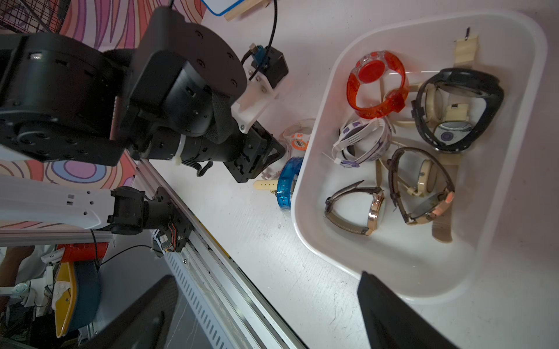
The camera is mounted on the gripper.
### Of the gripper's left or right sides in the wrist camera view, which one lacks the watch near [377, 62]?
left

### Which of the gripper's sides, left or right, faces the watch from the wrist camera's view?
right

